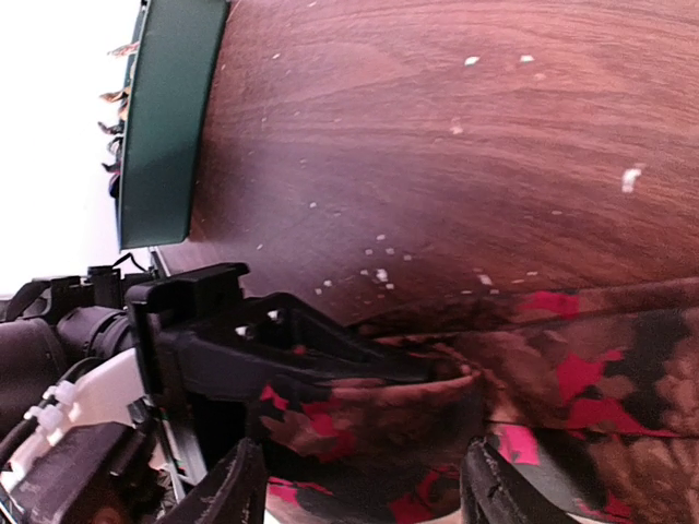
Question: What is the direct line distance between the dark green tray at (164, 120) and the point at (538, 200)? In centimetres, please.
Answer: They're about 35.1 cm apart.

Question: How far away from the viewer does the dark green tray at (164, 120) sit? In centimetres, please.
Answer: Depth: 31.9 cm.

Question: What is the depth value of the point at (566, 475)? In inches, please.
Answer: Roughly 3.3 in from the viewpoint.

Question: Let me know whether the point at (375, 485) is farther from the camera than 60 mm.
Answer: Yep

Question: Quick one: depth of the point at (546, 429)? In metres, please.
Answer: Its depth is about 0.091 m.

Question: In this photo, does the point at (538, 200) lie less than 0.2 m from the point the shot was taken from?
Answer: Yep

